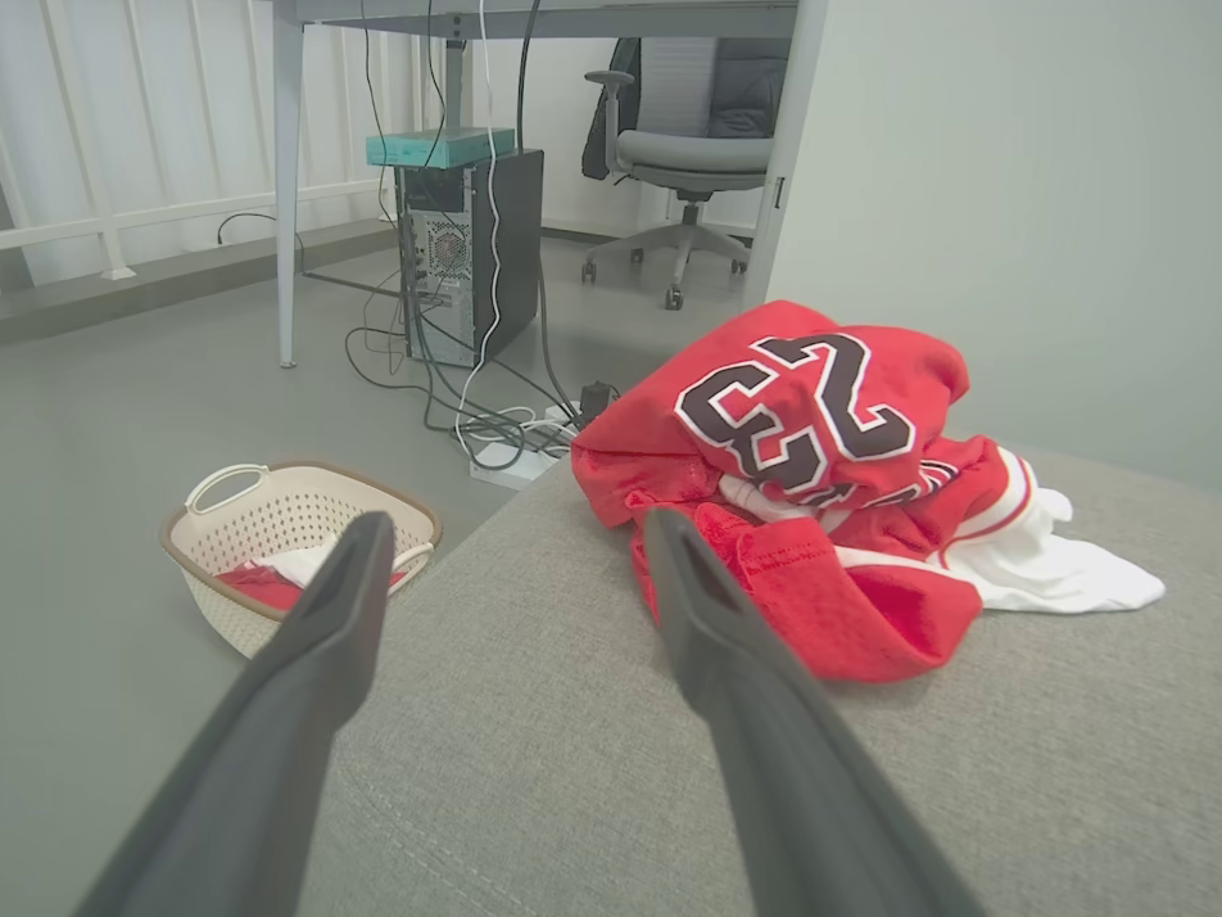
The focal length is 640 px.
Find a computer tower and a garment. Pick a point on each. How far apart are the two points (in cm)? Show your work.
Computer tower: at (447, 221), depth ≈ 130.8 cm
Garment: at (874, 520), depth ≈ 26.9 cm
Gap across the image ≈ 64.2 cm
Depth gap = 130.8 − 26.9 = 103.9 cm
Distance = √(gap across the image² + depth gap²) = √(64.2² + 103.9²) = 122.1 cm
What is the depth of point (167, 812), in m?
0.059
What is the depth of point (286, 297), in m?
1.390
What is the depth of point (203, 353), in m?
1.582
